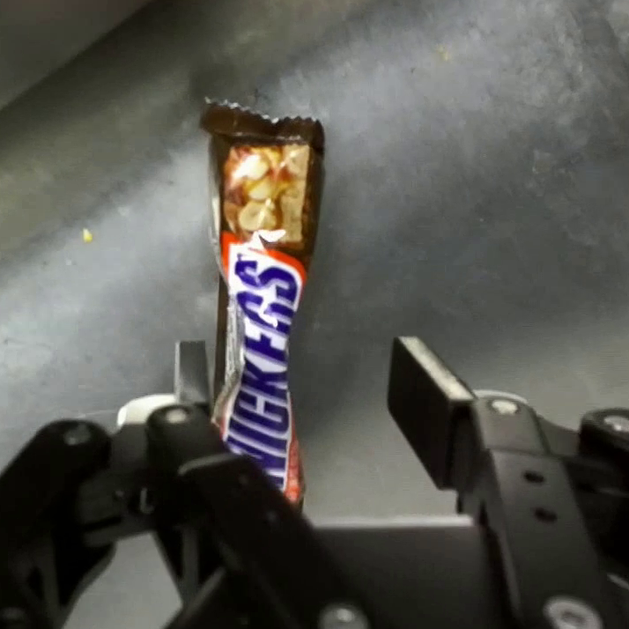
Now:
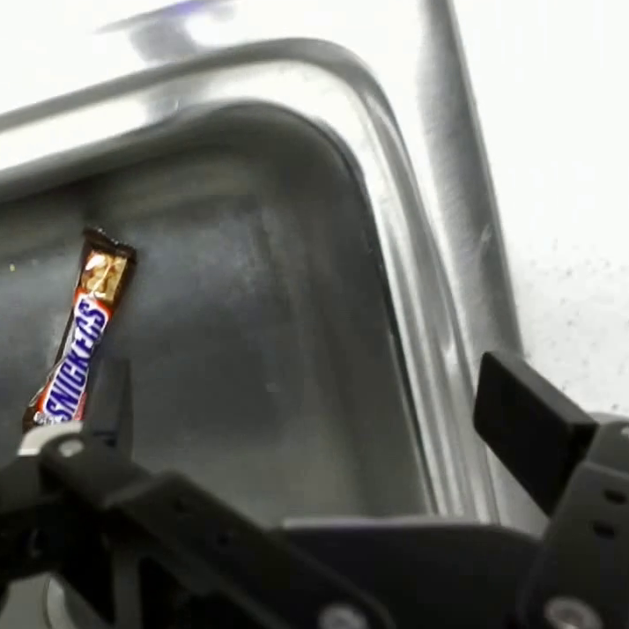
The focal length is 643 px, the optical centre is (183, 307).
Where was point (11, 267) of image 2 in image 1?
[85, 233]
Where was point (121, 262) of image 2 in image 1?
[297, 154]
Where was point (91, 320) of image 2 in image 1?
[268, 292]
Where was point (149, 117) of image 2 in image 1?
out of view
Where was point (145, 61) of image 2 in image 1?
out of view
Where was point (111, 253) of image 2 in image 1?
[270, 144]
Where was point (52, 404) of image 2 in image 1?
hidden
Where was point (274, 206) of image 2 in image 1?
out of view
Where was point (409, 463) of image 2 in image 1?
out of view
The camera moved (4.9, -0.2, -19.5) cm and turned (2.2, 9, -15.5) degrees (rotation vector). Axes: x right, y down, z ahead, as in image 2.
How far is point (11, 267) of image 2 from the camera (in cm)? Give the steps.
Match in image 1: (85, 233)
Lens distortion: small
Corrected for the turn = (85, 233) rotated by (-2.2, -9, 15.5) degrees = (1, 218)
Shift in y = 218 - 267 = -49 px
Pixels from centre = 218 - 307 = -89 px
Depth = (focal length * move down - pixels from centre * move ahead) / shift = (643 * (-0.2) - (-89) * (-19.5)) / (-49) = (-128.6 - 1735.5) / (-49) = -1864.1 / (-49) = 38.0 cm
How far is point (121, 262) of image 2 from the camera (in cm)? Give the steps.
Match in image 1: (297, 154)
Lens distortion: small
Corrected for the turn = (297, 154) rotated by (-2.2, -9, 15.5) degrees = (228, 204)
Shift in x = 228 - 121 = 107 px
Pixels from centre = 228 - 183 = 45 px
Depth = (focal length * move right - pixels from centre * move ahead) / shift = (643 * 4.9 - 45 * (-19.5)) / 107 = (3150.7 - (-877.5)) / 107 = 4028.2 / 107 = 37.6 cm
